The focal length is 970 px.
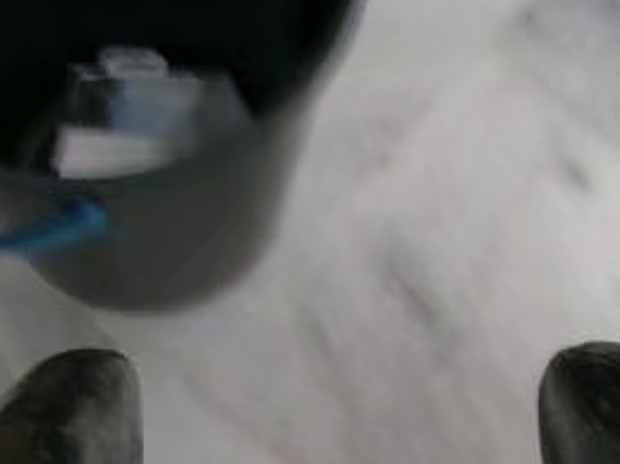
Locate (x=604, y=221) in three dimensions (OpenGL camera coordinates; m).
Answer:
(0.232, 0.007, -0.811)

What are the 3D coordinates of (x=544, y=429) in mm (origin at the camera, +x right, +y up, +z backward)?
(25, -21, -105)

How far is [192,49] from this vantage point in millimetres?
812

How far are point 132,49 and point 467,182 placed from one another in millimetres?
293

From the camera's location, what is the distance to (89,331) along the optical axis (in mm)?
753

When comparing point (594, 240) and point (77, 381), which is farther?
point (594, 240)

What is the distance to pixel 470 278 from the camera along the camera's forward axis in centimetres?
78.1

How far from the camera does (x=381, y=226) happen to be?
79.1 centimetres

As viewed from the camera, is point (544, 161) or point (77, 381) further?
point (544, 161)

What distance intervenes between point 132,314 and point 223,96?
0.634 ft

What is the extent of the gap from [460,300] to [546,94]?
0.197 metres

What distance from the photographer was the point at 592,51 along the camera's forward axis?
34.17 inches

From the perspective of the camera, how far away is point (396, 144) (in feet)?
2.685

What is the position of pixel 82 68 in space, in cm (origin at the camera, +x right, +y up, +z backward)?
(-18.6, 13.3, -80.7)

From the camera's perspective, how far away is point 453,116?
0.832m

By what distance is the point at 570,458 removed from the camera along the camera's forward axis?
0.314ft

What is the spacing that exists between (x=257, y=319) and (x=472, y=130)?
0.780 feet

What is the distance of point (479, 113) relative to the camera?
83.6cm

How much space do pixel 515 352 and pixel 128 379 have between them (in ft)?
2.276

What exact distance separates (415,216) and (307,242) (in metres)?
0.088

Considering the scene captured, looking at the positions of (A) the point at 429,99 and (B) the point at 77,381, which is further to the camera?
(A) the point at 429,99
